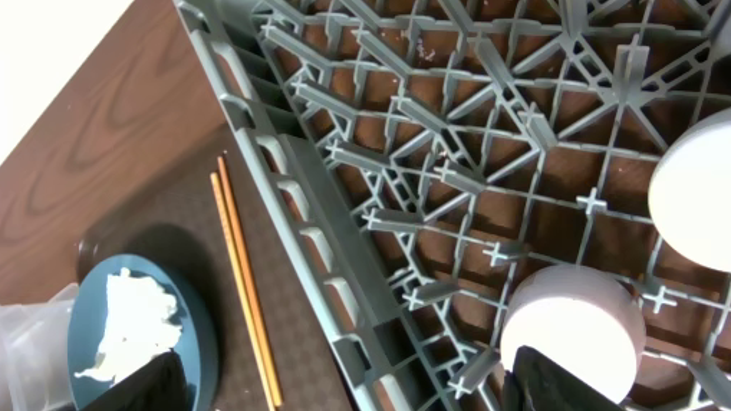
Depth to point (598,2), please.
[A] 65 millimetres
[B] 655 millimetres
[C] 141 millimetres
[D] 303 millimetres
D
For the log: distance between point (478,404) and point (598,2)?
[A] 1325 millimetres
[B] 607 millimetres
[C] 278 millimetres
C
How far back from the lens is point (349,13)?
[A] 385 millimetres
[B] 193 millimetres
A
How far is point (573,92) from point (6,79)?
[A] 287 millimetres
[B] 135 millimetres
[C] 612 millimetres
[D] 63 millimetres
C
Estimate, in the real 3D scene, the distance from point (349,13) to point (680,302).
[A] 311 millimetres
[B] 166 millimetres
A
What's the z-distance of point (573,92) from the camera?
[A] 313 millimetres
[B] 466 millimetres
A
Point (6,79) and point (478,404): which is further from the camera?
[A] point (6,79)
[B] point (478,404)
A
